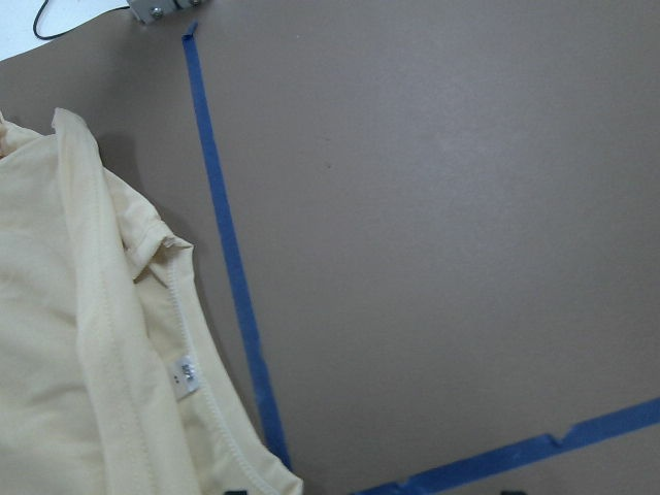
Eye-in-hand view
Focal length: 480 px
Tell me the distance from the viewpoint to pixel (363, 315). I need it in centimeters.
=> 26.1 centimeters
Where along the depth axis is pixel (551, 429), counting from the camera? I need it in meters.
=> 0.221 meters
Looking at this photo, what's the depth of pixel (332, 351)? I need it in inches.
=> 10.1 inches
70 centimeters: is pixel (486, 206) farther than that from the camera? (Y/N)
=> N
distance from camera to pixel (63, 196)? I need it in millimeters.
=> 317 millimeters
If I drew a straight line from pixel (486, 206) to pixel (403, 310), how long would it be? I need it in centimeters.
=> 7.8 centimeters
